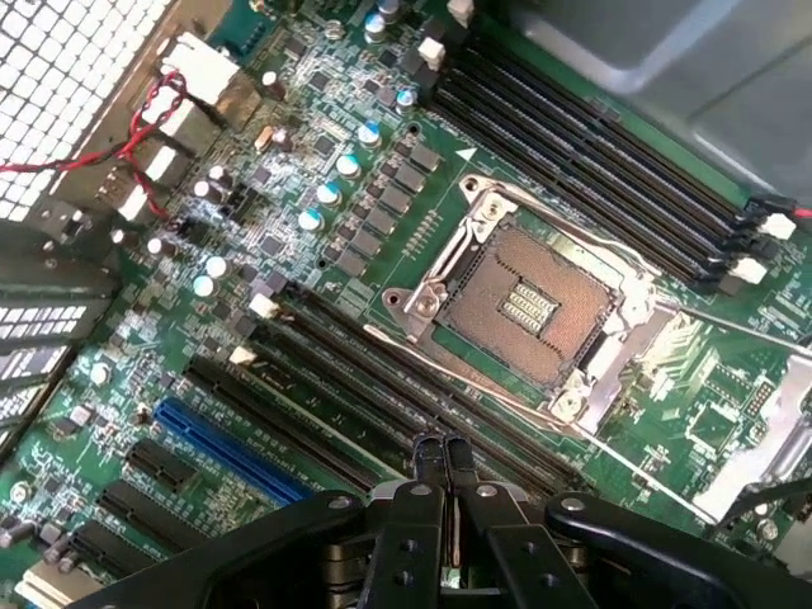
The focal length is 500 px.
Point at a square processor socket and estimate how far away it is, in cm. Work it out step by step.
Pixel: (528, 297)
Edge pixels: (468, 266), (587, 346)
Size in pixels = √((587 − 468)² + (346 − 266)²) = 143 px
Physical size ≈ 5.8 cm
Depth = focal length × physical size ÷ size in pixels = 500 × 5.8 ÷ 143 = 20.3 cm
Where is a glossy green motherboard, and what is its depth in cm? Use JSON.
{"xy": [382, 254], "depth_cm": 20.3}
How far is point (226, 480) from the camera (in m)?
0.204
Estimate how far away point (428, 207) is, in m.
0.203
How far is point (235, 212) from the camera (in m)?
0.194
